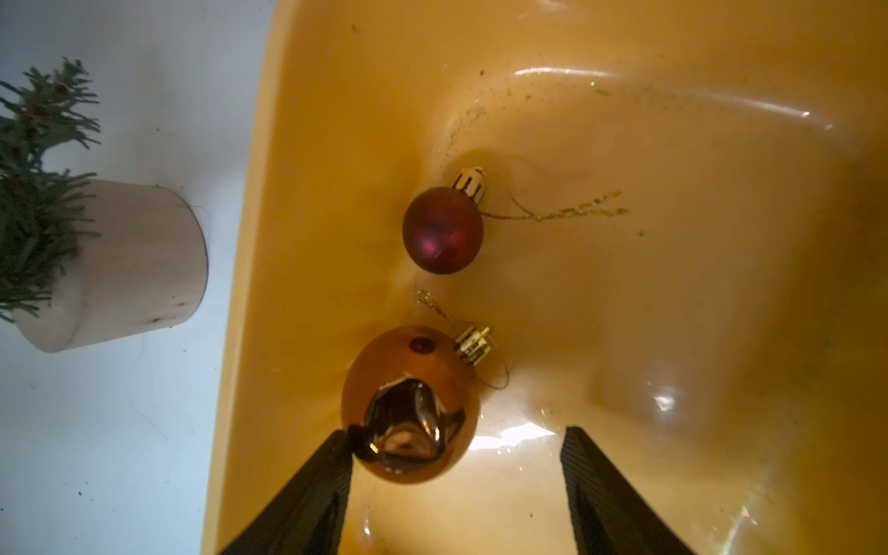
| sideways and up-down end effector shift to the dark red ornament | Left by 0.4 centimeters, then up by 5.5 centimeters. |
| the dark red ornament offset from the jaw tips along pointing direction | 3.2 centimeters. |
